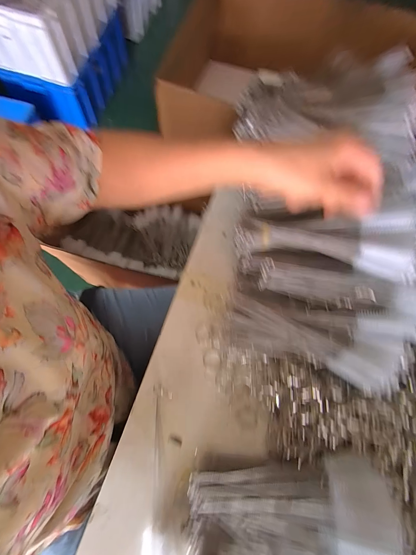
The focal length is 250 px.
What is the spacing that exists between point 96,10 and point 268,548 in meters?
1.957

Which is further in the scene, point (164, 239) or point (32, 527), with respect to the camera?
point (164, 239)

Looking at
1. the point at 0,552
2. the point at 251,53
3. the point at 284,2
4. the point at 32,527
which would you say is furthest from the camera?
the point at 251,53

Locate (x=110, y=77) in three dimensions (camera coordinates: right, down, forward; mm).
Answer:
(-523, -1022, 1345)

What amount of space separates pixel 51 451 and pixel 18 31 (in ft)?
4.772

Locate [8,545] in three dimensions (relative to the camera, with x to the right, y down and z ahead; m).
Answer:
(-0.134, 0.181, 0.138)

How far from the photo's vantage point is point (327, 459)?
278mm

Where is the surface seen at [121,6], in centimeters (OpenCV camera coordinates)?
(-49.7, -146.8, 146.6)

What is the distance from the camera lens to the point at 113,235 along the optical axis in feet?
2.888

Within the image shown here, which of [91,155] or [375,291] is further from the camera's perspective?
[375,291]

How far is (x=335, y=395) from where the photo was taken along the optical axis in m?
0.298

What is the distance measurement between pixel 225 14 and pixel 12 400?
47.37 inches

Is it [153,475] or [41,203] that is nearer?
[41,203]

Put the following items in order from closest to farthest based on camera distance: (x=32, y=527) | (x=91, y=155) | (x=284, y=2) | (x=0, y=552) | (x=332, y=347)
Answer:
(x=0, y=552) → (x=32, y=527) → (x=91, y=155) → (x=332, y=347) → (x=284, y=2)

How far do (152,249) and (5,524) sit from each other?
756mm

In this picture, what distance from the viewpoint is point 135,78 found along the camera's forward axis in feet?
4.222

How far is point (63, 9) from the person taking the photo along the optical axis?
3.324 feet

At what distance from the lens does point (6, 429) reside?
0.496 feet

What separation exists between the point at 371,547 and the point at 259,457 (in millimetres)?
114

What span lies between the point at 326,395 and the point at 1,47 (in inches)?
64.34

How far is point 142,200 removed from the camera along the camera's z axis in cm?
31.5

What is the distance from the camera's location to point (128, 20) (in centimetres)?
154.5

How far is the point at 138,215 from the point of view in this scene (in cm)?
89.9
